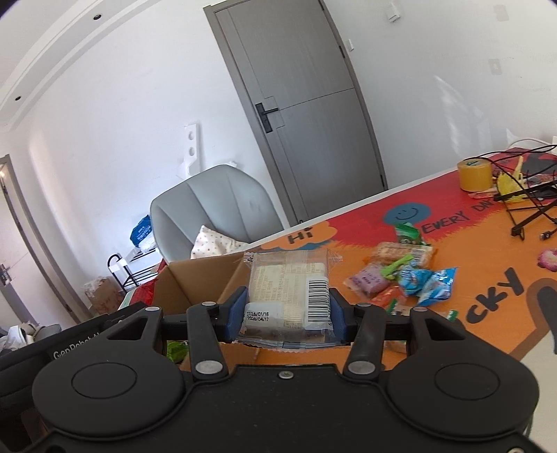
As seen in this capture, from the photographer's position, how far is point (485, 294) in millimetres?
225

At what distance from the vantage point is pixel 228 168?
988 millimetres

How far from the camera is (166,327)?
85mm

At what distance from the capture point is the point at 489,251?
276 millimetres

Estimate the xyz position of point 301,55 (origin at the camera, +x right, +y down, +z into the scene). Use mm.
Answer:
(110, -1252, 1563)

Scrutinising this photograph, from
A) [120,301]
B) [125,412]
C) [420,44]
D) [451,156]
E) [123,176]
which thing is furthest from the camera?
[120,301]

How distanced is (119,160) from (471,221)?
7.263ft

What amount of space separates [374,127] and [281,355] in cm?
187.9

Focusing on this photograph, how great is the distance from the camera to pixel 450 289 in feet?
0.778

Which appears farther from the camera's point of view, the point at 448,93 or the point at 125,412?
the point at 448,93

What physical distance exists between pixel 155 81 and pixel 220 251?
153.0cm

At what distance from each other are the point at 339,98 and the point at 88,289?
9.182ft

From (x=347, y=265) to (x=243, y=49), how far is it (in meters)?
1.792

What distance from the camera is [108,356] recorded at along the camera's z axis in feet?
0.167

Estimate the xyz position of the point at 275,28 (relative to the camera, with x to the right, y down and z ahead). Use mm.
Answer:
(-77, -1451, 1463)

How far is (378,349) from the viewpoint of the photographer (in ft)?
0.211

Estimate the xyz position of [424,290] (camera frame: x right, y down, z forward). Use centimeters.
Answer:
(15.2, 6.7, 25.2)

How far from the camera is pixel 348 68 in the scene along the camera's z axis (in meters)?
1.611

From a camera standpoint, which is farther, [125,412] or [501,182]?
[501,182]

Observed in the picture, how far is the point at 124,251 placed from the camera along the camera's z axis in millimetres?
2039

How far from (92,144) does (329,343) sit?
236.1 cm

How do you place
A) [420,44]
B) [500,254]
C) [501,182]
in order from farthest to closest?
1. [420,44]
2. [501,182]
3. [500,254]

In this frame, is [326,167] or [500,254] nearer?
[500,254]
